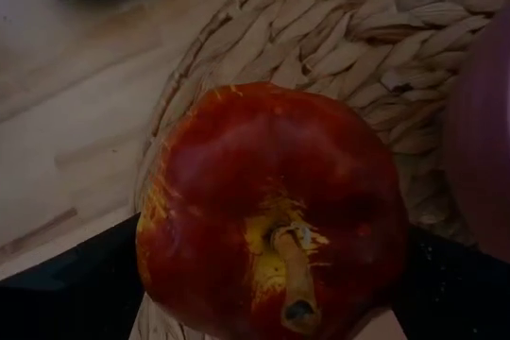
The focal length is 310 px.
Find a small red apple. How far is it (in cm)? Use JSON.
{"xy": [269, 208], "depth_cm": 6.8}
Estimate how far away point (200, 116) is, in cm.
7.3
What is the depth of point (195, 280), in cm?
6.9
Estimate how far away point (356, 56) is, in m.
0.15
